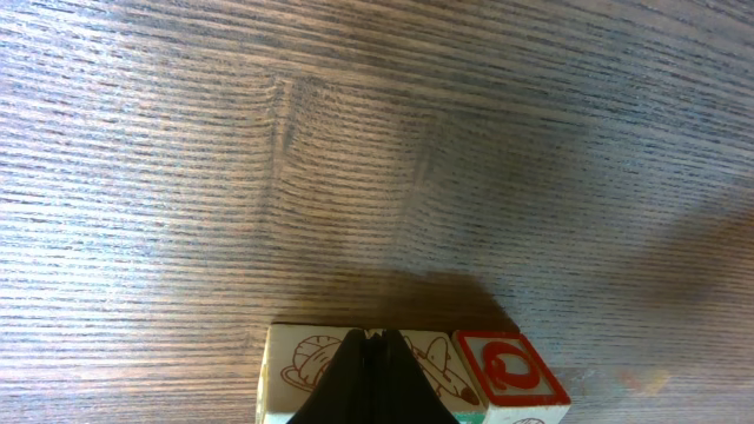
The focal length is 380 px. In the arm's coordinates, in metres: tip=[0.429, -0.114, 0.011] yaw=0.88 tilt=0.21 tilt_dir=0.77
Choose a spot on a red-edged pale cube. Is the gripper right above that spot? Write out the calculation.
Red-edged pale cube: at (524, 396)
Spot straight below the gripper: (359, 290)
Gap right in the picture ~ 0.045 m
Gap up in the picture ~ -0.025 m
Picture right, in the arm's axes = (cos(yaw), sin(yaw)) = (cos(0.88), sin(0.88)) = (0.637, 0.771)
Picture up, in the arm's axes = (-sin(yaw), cos(yaw)) = (-0.771, 0.637)
Move = gap right * picture right + gap up * picture up = 0.045 * (0.637, 0.771) + (-0.025) * (-0.771, 0.637) = (0.048, 0.019) m
Goal = tip + move = (0.429, -0.114) + (0.048, 0.019) = (0.477, -0.095) m
Distance to move = sqrt(0.048**2 + 0.019**2) = 0.052 m
Lined up (within 0.02 m)? 0.052 >= 0.02, so no
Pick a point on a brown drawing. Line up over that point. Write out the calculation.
Brown drawing: at (318, 346)
Spot straight below the gripper: (359, 290)
Gap right in the picture ~ -0.013 m
Gap up in the picture ~ -0.011 m
Picture right, in the arm's axes = (cos(yaw), sin(yaw)) = (cos(0.88), sin(0.88)) = (0.637, 0.771)
Picture up, in the arm's axes = (-sin(yaw), cos(yaw)) = (-0.771, 0.637)
Move = gap right * picture right + gap up * picture up = -0.013 * (0.637, 0.771) + (-0.011) * (-0.771, 0.637) = (0.000, -0.017) m
Goal = tip + move = (0.429, -0.114) + (0.000, -0.017) = (0.429, -0.131) m
Distance to move = sqrt(0.000**2 + (-0.017)**2) = 0.017 m
Lined up before the move (within 0.02 m)? 0.017 < 0.02, so yes
